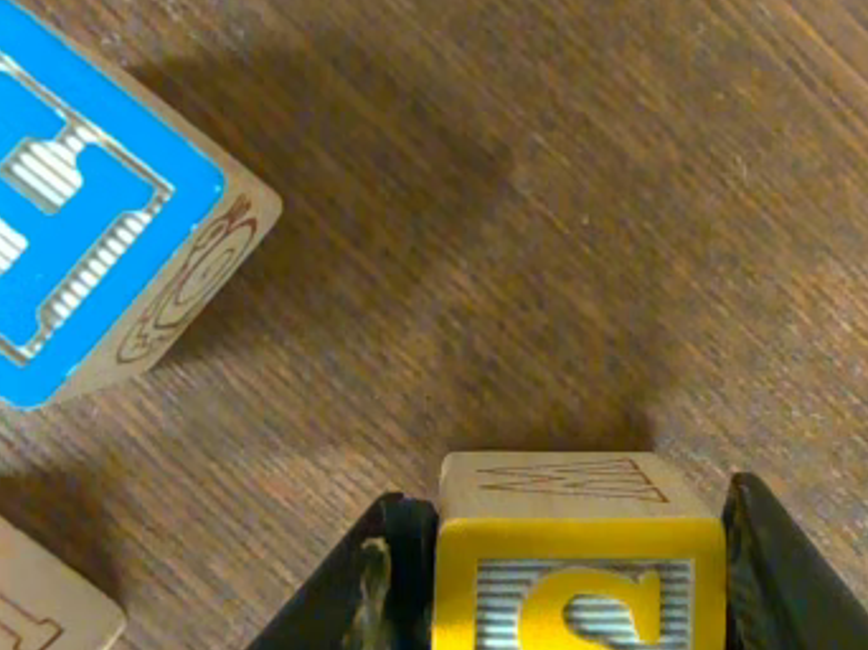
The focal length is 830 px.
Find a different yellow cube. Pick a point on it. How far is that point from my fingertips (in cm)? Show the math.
Where the fingertips would meet: at (541, 537), depth ≈ 9.5 cm
Different yellow cube: at (579, 547), depth ≈ 7.7 cm
Forward = object depth - fingertip depth = 7.7 - 9.5 = -1.8 cm
Right of the fingertips ≈ 0.4 cm
Down from the fingertips ≈ -0.6 cm
Total distance = √(forward² + right² + down²) = √((-1.8)² + 0.4² + (-0.6)²) = 1.9 cm
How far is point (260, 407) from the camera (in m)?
0.111
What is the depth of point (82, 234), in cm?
8.0
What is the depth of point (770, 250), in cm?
12.1
